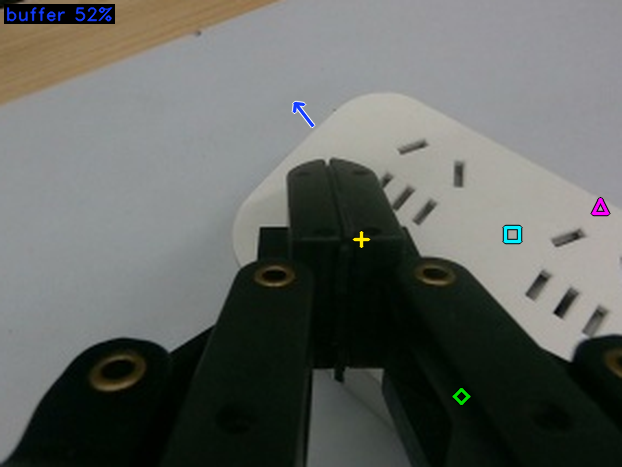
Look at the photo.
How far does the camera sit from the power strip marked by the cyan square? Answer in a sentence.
The distance between the lens and the power strip marked by the cyan square is 110 millimetres.
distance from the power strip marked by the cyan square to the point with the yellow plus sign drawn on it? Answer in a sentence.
Measured point to point, the power strip marked by the cyan square and the point with the yellow plus sign drawn on it are 49 millimetres apart.
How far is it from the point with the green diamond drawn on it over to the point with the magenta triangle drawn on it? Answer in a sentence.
The straight-line distance between the point with the green diamond drawn on it and the point with the magenta triangle drawn on it is 78 millimetres.
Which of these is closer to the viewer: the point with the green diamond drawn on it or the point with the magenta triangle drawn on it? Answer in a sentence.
Between the point with the magenta triangle drawn on it and the point with the green diamond drawn on it, the nearer to the camera turns out to be the point with the green diamond drawn on it.
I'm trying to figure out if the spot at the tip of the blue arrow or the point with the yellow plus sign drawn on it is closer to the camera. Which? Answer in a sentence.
Of the spot at the tip of the blue arrow and the point with the yellow plus sign drawn on it, the camera is closer to the point with the yellow plus sign drawn on it.
